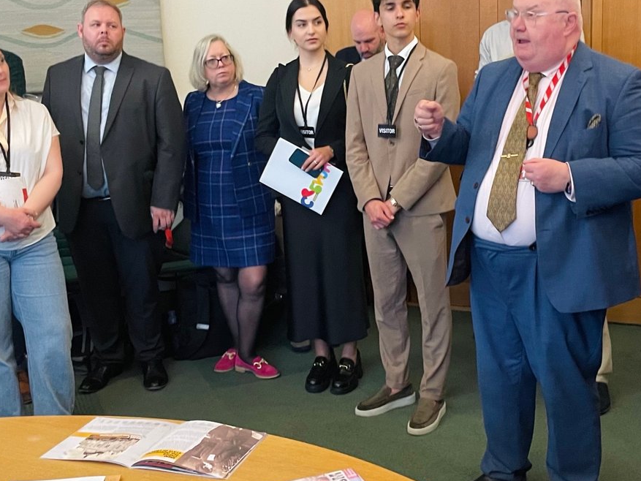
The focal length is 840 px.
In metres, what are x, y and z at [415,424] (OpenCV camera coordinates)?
(0.39, 0.75, 3.42)

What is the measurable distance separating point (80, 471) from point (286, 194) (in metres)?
2.31

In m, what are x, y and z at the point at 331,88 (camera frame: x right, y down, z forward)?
(0.05, -0.69, 3.80)

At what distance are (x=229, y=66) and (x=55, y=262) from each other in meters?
1.35

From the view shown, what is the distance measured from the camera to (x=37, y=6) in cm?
511

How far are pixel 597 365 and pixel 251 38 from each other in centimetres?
367

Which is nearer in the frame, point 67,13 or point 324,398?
point 324,398

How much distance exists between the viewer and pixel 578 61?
2390mm

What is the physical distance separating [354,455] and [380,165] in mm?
1179

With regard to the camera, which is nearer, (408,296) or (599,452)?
(599,452)

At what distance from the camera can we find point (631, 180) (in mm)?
2253

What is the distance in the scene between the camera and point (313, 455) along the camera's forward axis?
5.37 feet

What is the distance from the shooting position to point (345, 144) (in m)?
3.76

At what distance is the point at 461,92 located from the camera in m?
5.15

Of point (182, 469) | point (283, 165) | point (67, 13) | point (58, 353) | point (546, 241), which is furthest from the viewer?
point (67, 13)

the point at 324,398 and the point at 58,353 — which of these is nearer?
the point at 58,353

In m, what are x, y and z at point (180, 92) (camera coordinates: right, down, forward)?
(-0.90, -0.96, 5.49)

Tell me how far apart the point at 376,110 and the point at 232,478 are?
222cm

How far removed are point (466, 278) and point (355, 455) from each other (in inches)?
38.3

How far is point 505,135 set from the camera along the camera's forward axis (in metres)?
2.52

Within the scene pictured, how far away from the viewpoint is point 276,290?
4923 millimetres

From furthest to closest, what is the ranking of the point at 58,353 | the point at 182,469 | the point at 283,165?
the point at 283,165, the point at 58,353, the point at 182,469

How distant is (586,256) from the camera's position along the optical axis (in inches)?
92.3
